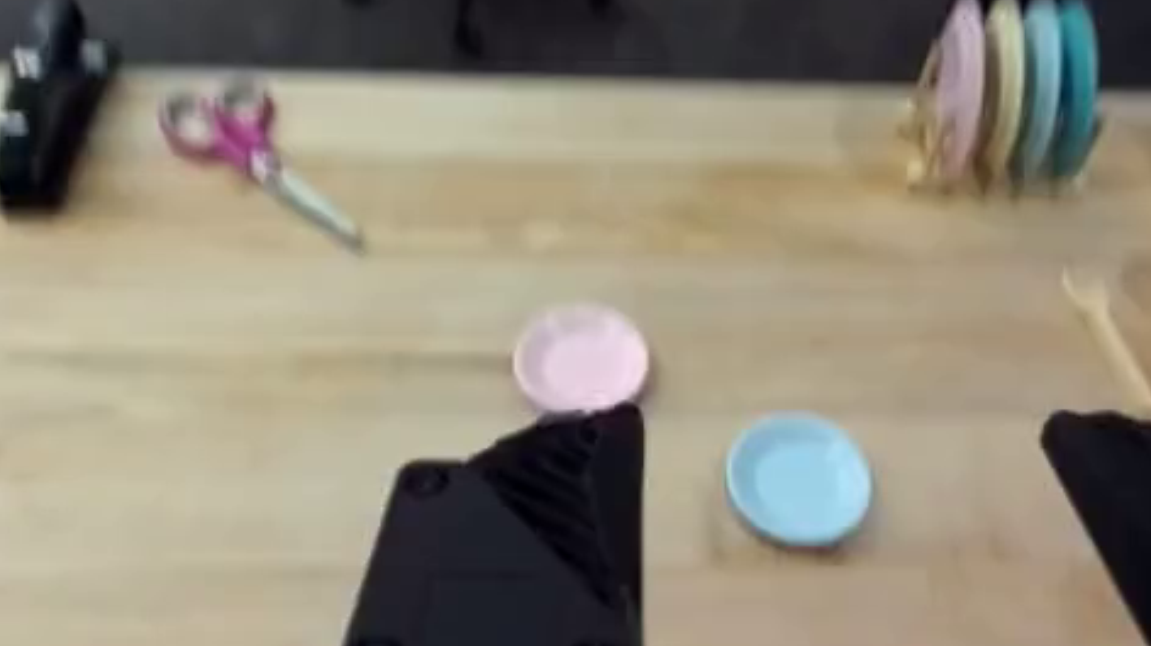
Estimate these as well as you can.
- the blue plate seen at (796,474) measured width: 8 centimetres
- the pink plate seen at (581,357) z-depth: 53 centimetres
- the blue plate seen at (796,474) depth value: 49 centimetres
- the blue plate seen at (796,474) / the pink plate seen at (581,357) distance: 14 centimetres
